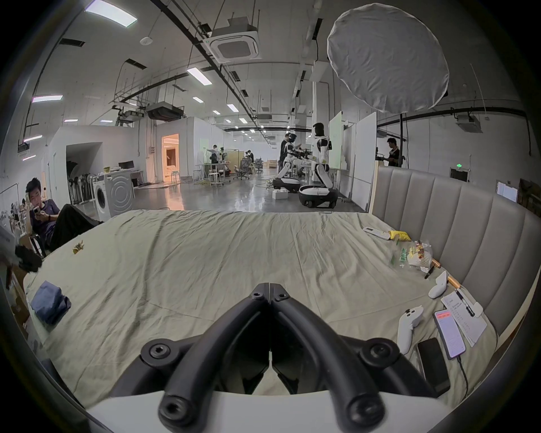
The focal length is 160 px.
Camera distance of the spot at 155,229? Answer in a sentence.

I'd say 70.8 centimetres.

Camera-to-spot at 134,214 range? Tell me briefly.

About 94.2 centimetres from the camera.

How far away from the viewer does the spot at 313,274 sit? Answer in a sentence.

It's roughly 45.7 centimetres from the lens.

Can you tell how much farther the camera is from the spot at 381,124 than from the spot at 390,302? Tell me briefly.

by 601.7 centimetres

